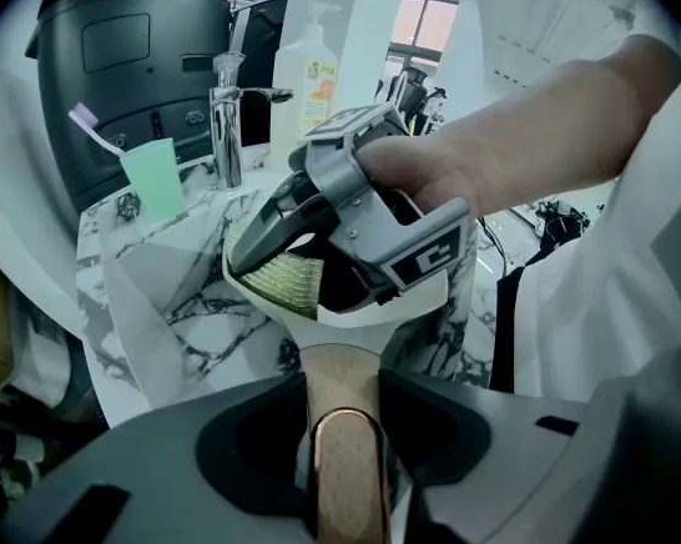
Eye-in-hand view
Is pixel column 393, row 246 more remote from the camera than pixel column 210, row 317? Yes or no? Answer: no
Quick sanity check: pixel column 495, row 164 more than 20 cm out from the camera? Yes or no? Answer: no
Guess how far pixel column 220, row 211 is from the lens. [cm] Answer: 24.5
